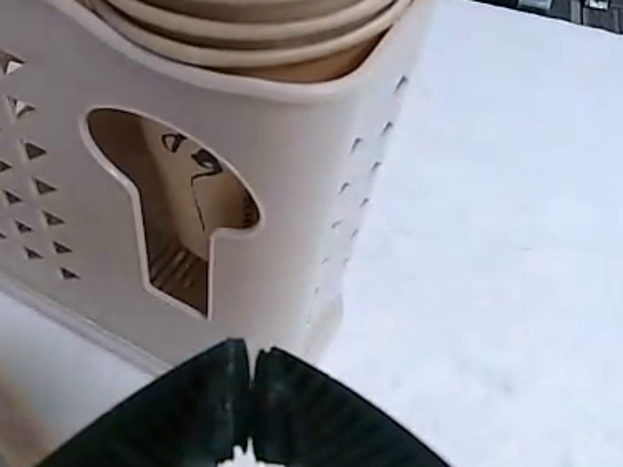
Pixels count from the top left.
Operator: Depth of point (588, 230) from the viewer? [inches]
Robot: approx. 13.1 inches
Operator: What depth does the camera see point (45, 186) at? [inches]
Robot: approx. 8.7 inches
Operator: How far from the camera would you say point (434, 65) is? [inches]
Robot: approx. 15.1 inches
Operator: Who's farther from the camera here, point (32, 218) or point (583, 58)?
Robot: point (583, 58)
Operator: Assess if point (153, 220) is at a larger distance from the camera than point (555, 163). (yes/no)
Robot: no
Operator: Give an estimate of the distance between point (153, 220) and point (588, 230). [inches]
Robot: approx. 7.9 inches
